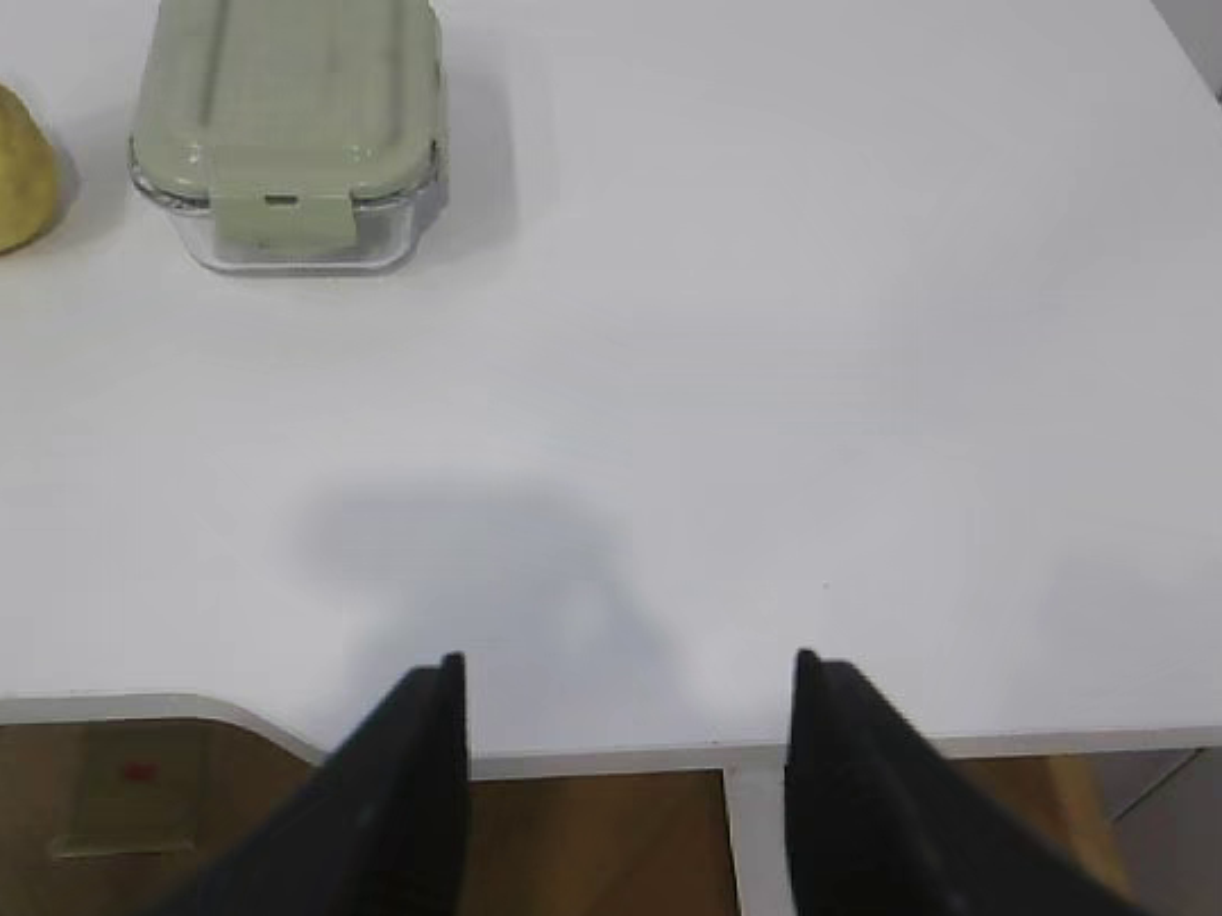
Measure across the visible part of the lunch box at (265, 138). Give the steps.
True size ≈ 10.5 cm
Edges: (130, 138), (445, 138)
Apparent size = 445 − 130 = 315 px
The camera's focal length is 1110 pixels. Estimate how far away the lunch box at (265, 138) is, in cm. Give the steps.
Distance = focal length × true size ÷ apparent size = 1110 × 10.5 ÷ 315 = 37.0 cm
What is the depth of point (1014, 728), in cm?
34.2
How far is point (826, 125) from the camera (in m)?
0.515
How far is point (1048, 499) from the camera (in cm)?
39.5
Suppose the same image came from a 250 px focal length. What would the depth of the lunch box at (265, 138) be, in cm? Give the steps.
Distance = focal length × true size ÷ apparent size = 250 × 10.5 ÷ 315 = 8.3 cm
